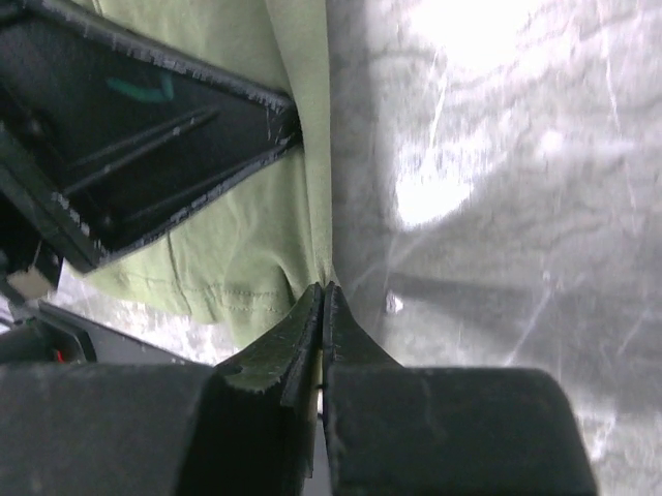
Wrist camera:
the cloth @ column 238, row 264 approach depth from fingertips = 3.9 centimeters
